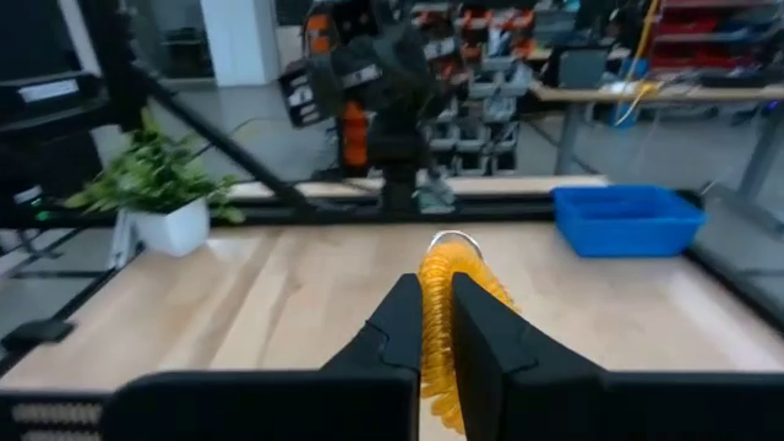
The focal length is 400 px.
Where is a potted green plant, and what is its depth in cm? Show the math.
Position in the image: (153, 183)
Edges: (115, 158), (205, 239)
Span in pixels = √((205 − 115)² + (239 − 158)²) = 121 px
Physical span ≈ 14.6 cm
Depth = focal length × physical span / span in pixels = 400 × 14.6 / 121 = 48.3 cm
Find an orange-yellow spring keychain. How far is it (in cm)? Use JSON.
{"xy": [453, 256], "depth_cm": 11.9}
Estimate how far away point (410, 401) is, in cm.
3.7
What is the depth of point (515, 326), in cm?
7.2
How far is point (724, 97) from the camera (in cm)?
193.3
